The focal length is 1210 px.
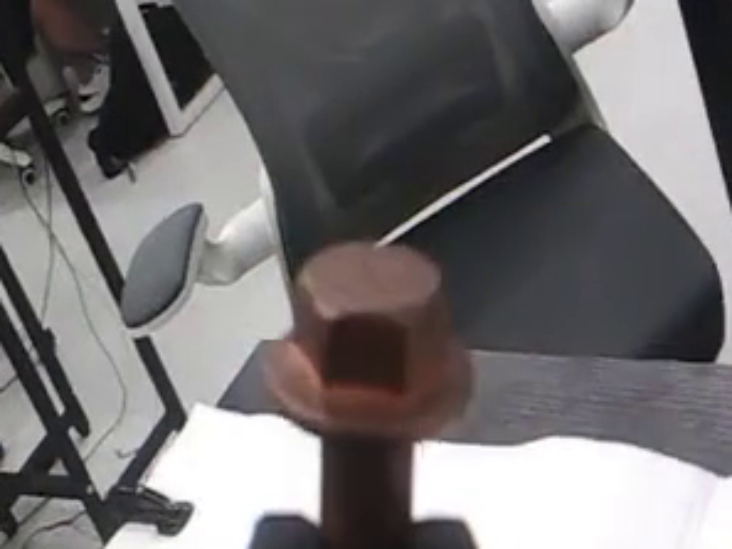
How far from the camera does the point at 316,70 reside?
1.30 m

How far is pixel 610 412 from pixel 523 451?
4.9 centimetres

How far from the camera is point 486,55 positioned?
4.373 feet

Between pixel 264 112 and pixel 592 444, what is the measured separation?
813 millimetres

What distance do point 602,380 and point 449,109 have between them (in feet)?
2.49

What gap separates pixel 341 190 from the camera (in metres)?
1.34

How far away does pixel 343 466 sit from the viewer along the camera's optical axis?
10.8 centimetres

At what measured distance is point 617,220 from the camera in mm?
1216

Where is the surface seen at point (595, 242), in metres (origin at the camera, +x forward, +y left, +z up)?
(1.206, -0.228, 0.032)

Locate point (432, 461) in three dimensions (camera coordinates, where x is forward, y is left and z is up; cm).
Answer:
(59.9, -3.3, -9.2)

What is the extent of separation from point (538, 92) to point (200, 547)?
33.76 inches

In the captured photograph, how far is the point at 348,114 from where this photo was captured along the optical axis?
1.32 m

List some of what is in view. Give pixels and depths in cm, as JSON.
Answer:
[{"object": "copper bolt", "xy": [363, 345], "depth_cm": 10.4}]

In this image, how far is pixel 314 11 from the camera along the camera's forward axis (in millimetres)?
1283

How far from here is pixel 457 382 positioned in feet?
0.35
